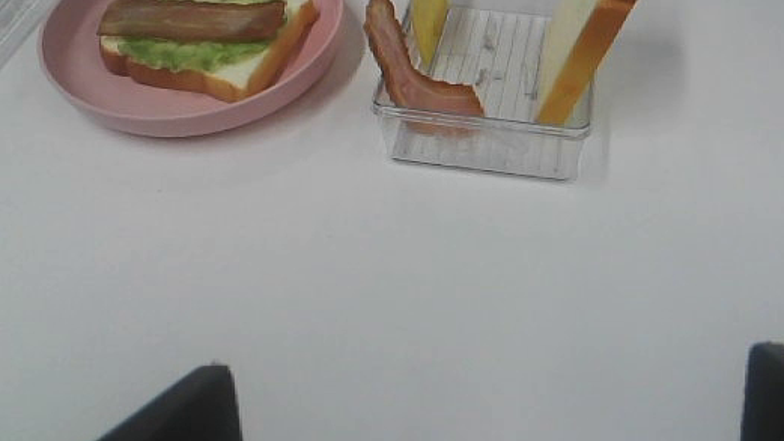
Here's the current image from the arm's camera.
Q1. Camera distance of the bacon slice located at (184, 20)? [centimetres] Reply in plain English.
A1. Along the camera's viewing axis, the bacon slice located at (184, 20) is 52.5 cm out.

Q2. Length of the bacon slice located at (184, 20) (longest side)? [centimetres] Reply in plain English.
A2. Taking its longest dimension, the bacon slice located at (184, 20) measures about 12.4 cm.

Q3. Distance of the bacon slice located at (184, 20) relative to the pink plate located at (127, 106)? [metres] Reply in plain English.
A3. The direct distance between the pink plate located at (127, 106) and the bacon slice located at (184, 20) works out to 0.072 m.

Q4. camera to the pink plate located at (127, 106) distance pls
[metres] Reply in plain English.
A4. The distance between the lens and the pink plate located at (127, 106) is 0.504 m.

